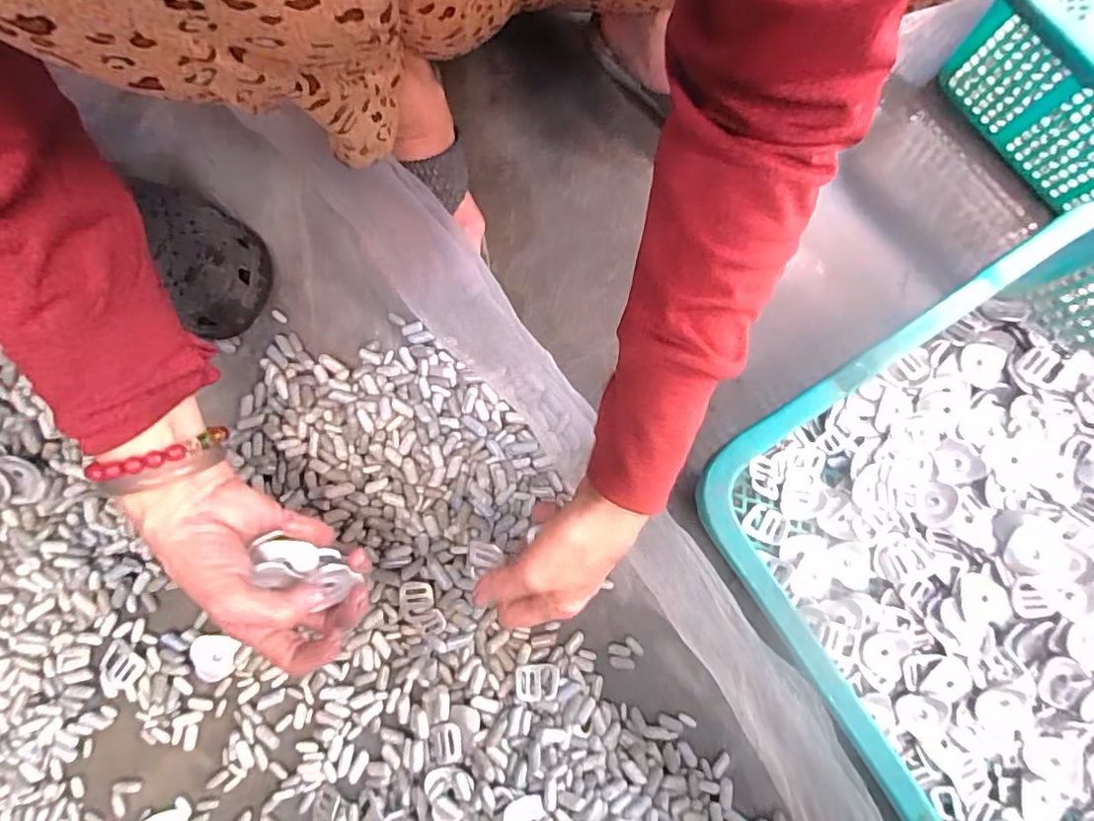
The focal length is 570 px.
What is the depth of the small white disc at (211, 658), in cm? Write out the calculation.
Edges: (188, 649), (239, 649)
True size ≈ 3.8 cm
Apparent size = 239 − 188 = 51 px
Depth = focal length × true size ÷ apparent size = 570 × 3.8 ÷ 51 = 42.5 cm
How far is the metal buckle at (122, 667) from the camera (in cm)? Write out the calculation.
Edges: (139, 655), (104, 692)
True size ≈ 3.8 cm
Apparent size = √((139 − 104)² + (692 − 655)²) = 51 px
Depth = focal length × true size ÷ apparent size = 570 × 3.8 ÷ 51 = 42.5 cm
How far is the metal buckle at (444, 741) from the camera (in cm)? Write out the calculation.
Edges: (446, 722), (446, 765)
True size ≈ 3.1 cm
Apparent size = 765 − 722 = 43 px
Depth = focal length × true size ÷ apparent size = 570 × 3.1 ÷ 43 = 41.1 cm
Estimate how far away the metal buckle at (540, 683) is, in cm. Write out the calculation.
Edges: (515, 683), (559, 683)
True size ≈ 3.3 cm
Apparent size = 559 − 515 = 44 px
Depth = focal length × true size ÷ apparent size = 570 × 3.3 ÷ 44 = 42.8 cm
